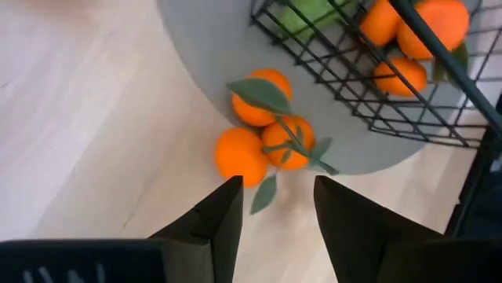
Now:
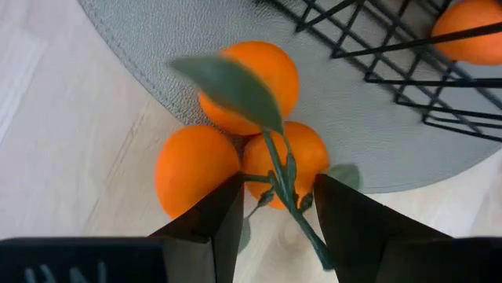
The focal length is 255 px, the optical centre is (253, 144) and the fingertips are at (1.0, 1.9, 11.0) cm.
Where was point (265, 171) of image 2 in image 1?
[281, 141]
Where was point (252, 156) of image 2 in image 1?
[269, 136]
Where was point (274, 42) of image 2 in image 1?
[280, 70]
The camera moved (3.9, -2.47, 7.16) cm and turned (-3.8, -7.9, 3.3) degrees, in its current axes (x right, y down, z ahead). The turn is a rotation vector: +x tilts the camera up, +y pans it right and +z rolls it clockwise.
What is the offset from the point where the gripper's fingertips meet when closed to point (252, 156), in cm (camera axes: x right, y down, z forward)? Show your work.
In image 1: (269, 136)
Lens distortion: small
Without the rotation = (269, 136) rotated by (3.8, 7.9, -3.3) degrees = (304, 117)
Disparity in x = 304 - 252 = 52 px
Pixels from centre = 304 - 253 = 51 px
Depth = (focal length * move right - pixels from centre * move ahead) / disparity = (255 * 3.9 - 51 * 7.16) / 52 = (994.5 - 365.16) / 52 = 629.34 / 52 = 12.1 cm
Right of the camera = (x - centre x) * depth / focal length = (252 - 253) * 12.1 / 255 = 0.0 cm
Down from the camera = (y - centre y) * depth / focal length = (156 - 144) * 12.1 / 255 = 0.6 cm
Offset = (right, down, depth) - fingertips = (0.0, 0.6, 12.1) - (1.0, 1.9, 11.0) = (-1.0, -1.3, 1.1) cm
Between the fingers? no
